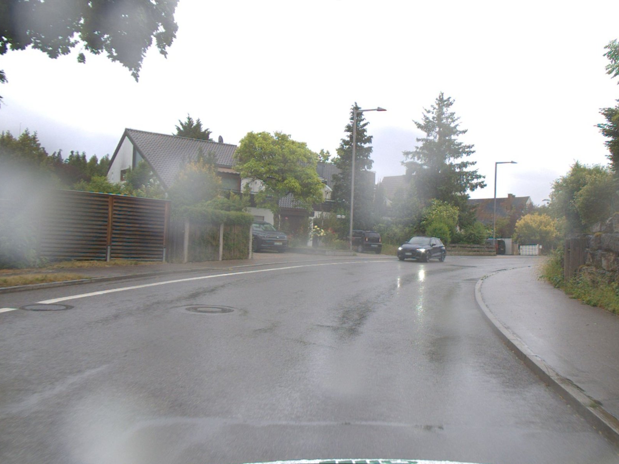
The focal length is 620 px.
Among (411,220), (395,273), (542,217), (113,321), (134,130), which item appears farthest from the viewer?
(542,217)

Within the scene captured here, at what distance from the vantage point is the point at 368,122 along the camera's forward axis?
50430mm

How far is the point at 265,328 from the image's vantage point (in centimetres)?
920

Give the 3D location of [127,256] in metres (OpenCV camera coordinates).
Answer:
(-5.93, 0.78, 20.59)

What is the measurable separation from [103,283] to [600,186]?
1330cm

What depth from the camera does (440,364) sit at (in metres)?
7.23

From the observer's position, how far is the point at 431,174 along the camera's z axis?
2241 inches

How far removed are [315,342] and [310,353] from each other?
718 mm

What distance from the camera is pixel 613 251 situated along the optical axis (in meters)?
13.3

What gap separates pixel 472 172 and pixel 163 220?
41593 mm

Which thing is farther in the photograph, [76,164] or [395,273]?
[76,164]

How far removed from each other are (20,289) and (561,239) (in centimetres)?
2100

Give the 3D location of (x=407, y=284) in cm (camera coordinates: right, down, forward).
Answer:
(291, 147, 1839)

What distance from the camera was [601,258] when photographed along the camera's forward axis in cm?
1390

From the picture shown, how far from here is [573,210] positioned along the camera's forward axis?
19.1 m

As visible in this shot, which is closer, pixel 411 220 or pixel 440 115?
pixel 411 220

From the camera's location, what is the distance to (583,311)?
1163 centimetres

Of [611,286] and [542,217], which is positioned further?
[542,217]

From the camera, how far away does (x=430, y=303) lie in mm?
13872

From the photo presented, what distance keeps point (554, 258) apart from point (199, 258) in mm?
12675

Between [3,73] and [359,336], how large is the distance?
8.82 m

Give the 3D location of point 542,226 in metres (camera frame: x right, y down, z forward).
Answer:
(25.46, -0.62, 67.18)

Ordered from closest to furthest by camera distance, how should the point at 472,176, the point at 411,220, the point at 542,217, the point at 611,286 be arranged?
1. the point at 611,286
2. the point at 411,220
3. the point at 472,176
4. the point at 542,217
